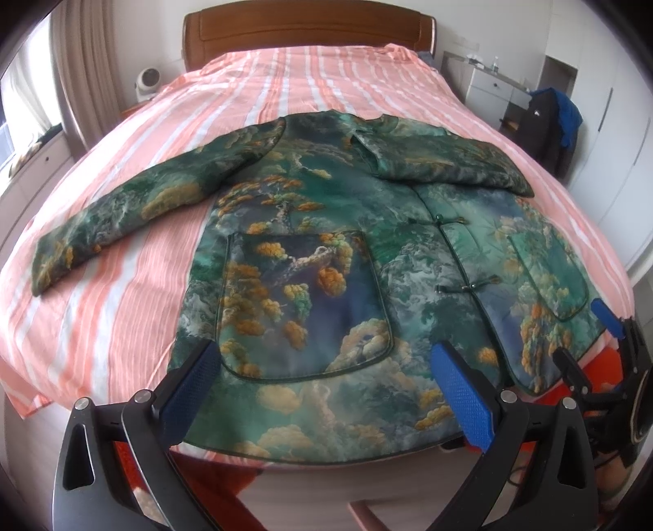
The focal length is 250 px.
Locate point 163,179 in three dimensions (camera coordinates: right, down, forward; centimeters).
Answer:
(-22.8, -13.0, 28.7)

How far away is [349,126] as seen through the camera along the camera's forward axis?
43.9 cm

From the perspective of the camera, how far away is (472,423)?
0.211ft

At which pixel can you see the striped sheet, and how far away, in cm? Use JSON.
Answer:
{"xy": [122, 310], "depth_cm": 20.0}

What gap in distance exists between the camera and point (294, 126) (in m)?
0.397

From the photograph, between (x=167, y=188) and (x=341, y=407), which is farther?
(x=167, y=188)

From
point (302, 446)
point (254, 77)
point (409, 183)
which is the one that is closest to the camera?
point (302, 446)

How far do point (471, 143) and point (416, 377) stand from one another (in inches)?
17.85

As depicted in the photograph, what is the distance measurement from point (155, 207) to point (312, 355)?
0.842ft

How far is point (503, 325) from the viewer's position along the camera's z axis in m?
0.190

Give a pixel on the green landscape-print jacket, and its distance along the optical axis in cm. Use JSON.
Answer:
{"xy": [326, 253], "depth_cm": 22.7}

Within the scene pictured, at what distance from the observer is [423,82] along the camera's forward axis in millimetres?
1119

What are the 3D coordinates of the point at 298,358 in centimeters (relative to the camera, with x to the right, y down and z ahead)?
(-1.9, 6.1, 17.1)

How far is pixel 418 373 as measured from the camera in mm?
166

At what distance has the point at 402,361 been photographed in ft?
0.561

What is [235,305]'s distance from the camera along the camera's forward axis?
0.628ft

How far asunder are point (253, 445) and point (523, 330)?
0.829ft

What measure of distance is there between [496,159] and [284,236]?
410 millimetres

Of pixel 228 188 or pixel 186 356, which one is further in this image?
pixel 228 188

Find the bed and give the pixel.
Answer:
(309, 29)
